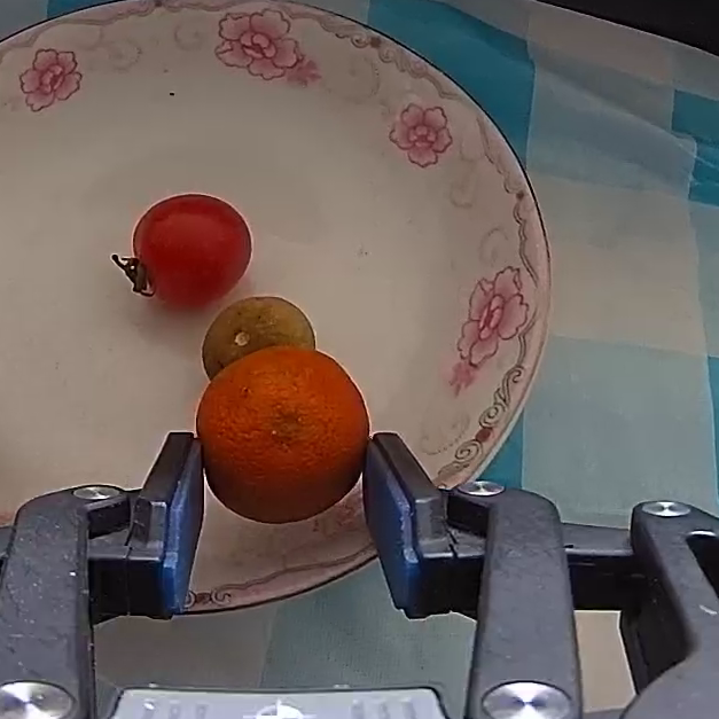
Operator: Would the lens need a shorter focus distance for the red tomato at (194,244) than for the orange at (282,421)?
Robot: No.
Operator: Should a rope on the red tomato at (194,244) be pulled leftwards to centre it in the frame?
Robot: No.
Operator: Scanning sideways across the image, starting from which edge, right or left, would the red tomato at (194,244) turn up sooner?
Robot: Left.
